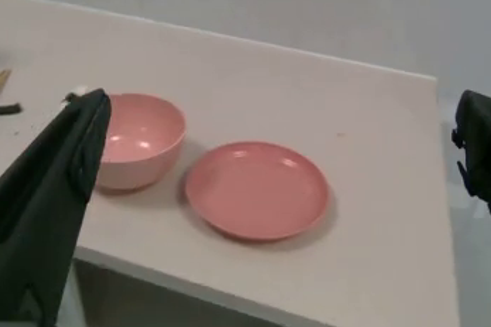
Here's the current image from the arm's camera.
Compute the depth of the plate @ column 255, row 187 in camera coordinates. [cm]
Roughly 53.3 centimeters
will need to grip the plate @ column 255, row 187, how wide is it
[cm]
Roughly 15.8 centimeters
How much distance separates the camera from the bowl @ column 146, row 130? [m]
Roughly 0.580 meters
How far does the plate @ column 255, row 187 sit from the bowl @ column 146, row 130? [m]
Roughly 0.158 meters
